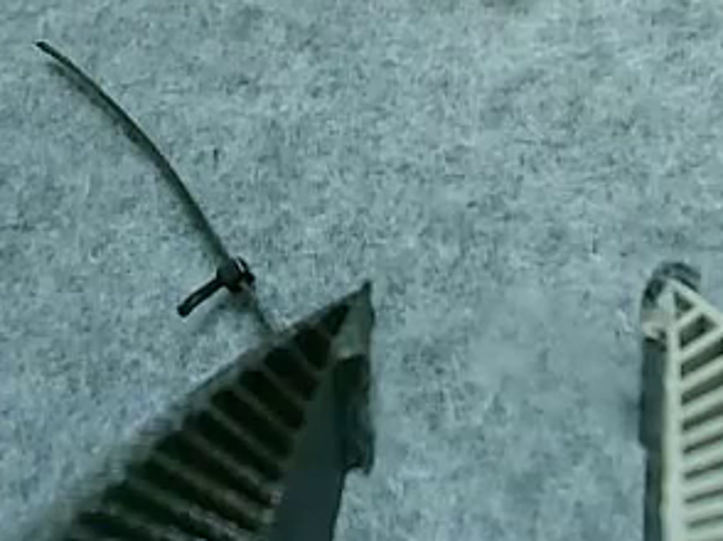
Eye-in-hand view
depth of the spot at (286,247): 20 cm
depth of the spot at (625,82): 18 cm
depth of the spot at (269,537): 10 cm
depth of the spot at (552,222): 18 cm
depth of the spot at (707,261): 17 cm
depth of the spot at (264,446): 11 cm
